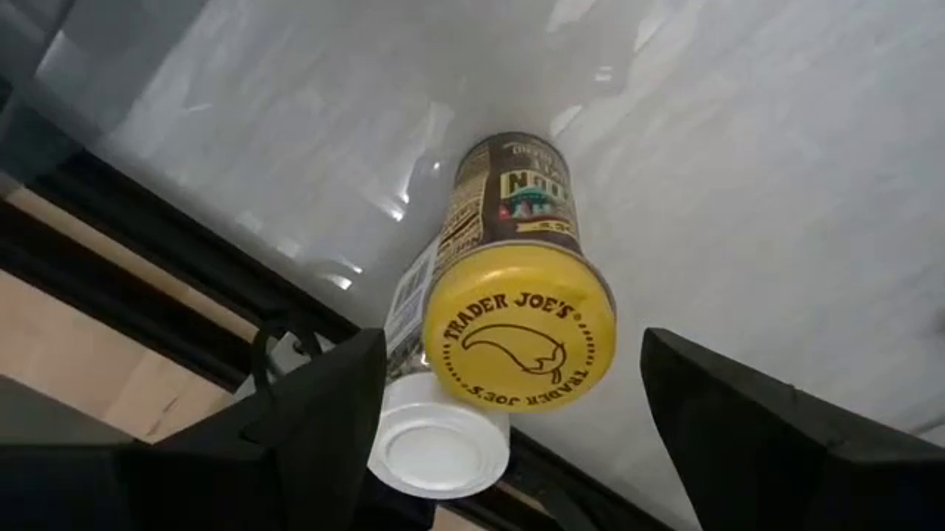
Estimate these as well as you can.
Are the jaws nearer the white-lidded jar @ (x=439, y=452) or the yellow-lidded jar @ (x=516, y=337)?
yellow-lidded jar
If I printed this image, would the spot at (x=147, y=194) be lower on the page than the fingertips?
no
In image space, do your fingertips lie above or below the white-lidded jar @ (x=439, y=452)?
above
